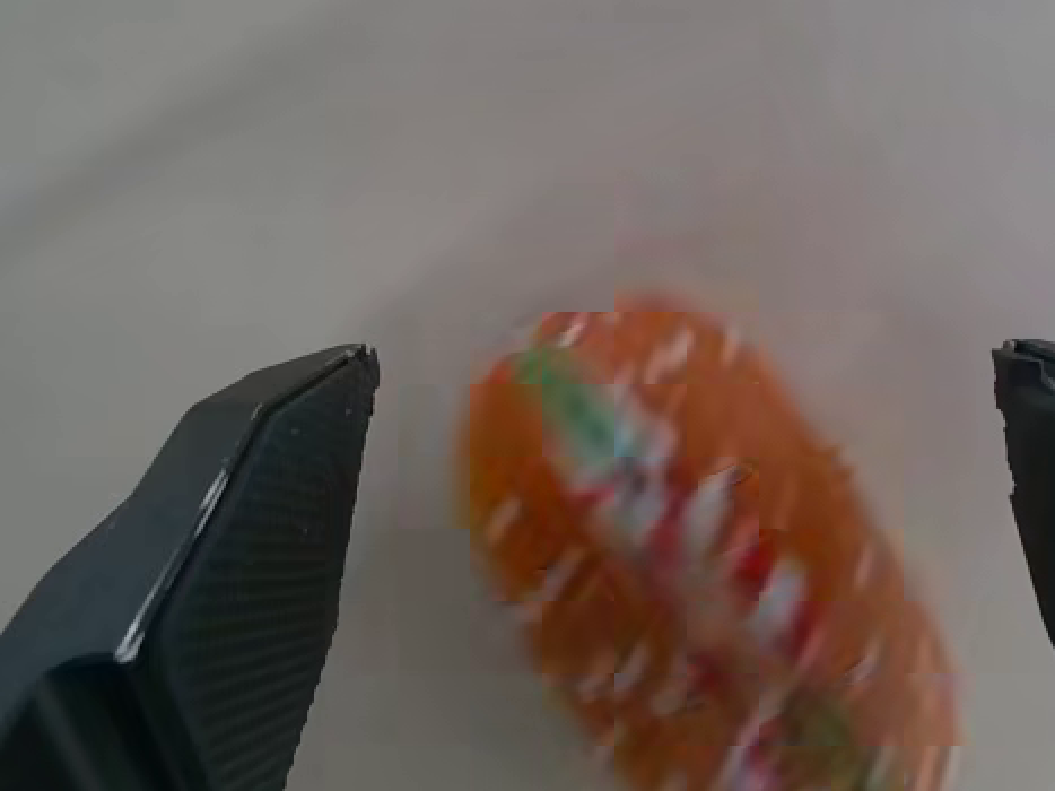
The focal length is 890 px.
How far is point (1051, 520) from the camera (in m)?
0.084
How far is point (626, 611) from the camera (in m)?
0.099
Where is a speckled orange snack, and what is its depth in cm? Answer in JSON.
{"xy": [692, 557], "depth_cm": 9.8}
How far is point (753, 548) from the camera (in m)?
0.098
